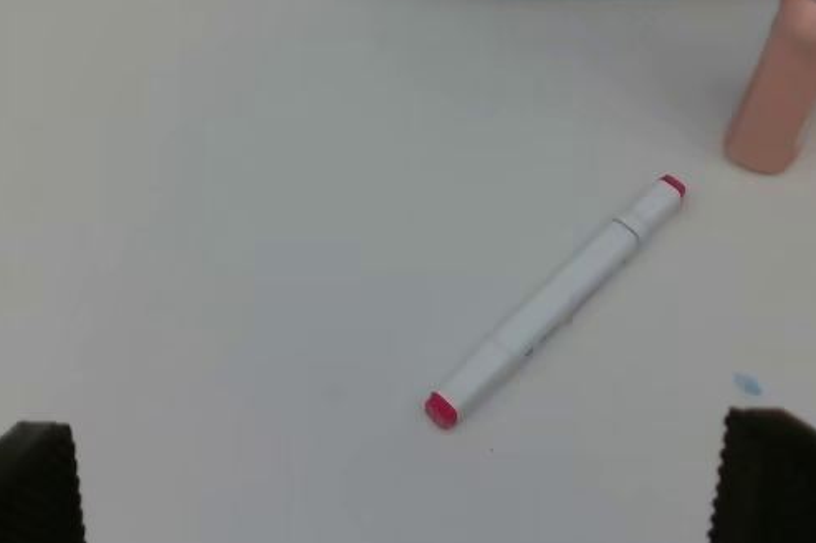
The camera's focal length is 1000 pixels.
Question: Looking at this photo, what's the depth of the pink bottle in centimetres? Round it.
Answer: I'd say 37cm.

Question: Could you tell me whether the marker would fit into a gap 3cm wide? (yes/no)
Answer: Yes

Question: Compute the depth of the marker in camera coordinates. (Unit: centimetres) Round it.
Answer: Its depth is about 38cm.

